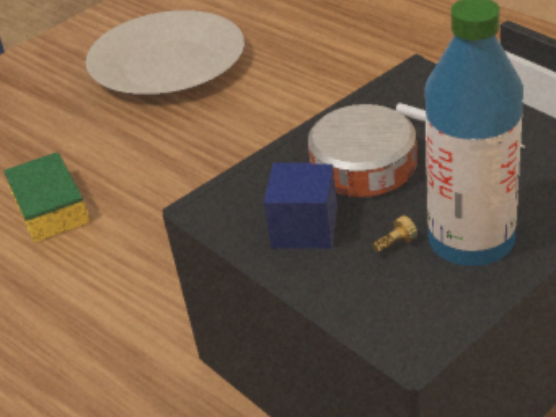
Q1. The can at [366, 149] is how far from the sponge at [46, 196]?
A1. 41.2 centimetres

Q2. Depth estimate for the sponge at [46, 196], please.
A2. 102.4 centimetres

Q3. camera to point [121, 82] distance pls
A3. 122.6 centimetres

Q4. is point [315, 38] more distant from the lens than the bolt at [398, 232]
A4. Yes

